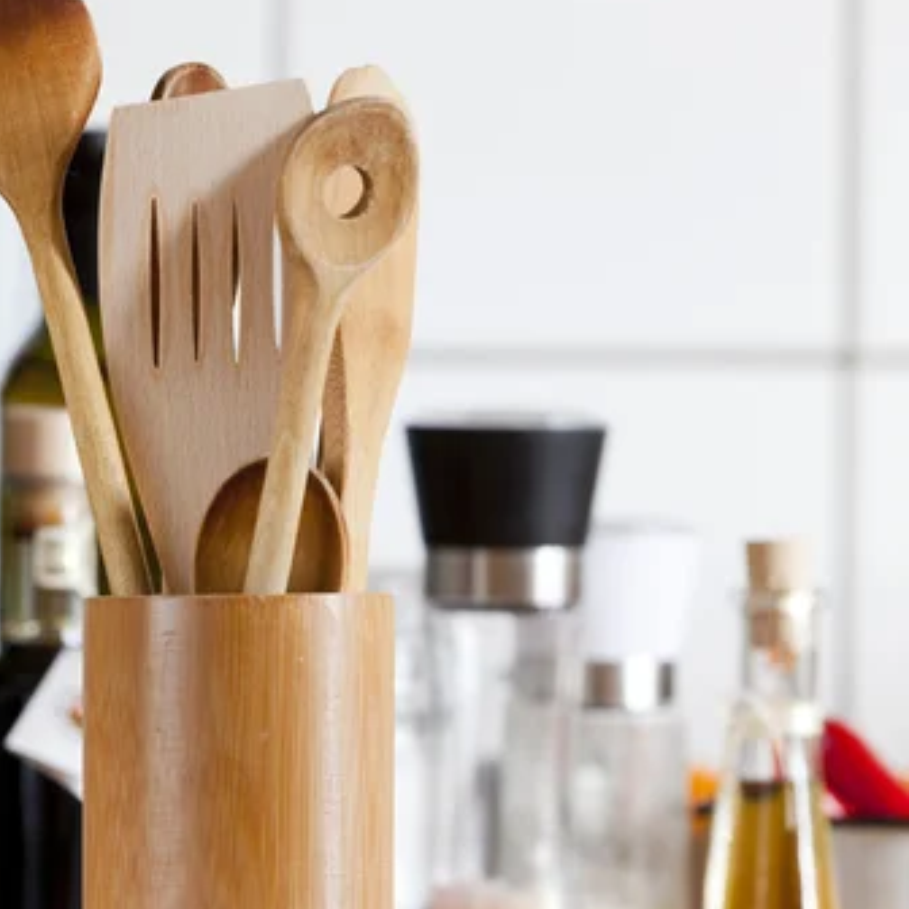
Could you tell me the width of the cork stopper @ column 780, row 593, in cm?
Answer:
2.2
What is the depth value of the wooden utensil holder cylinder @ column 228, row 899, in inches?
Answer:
40.6
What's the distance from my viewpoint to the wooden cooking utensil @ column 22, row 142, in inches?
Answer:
41.6
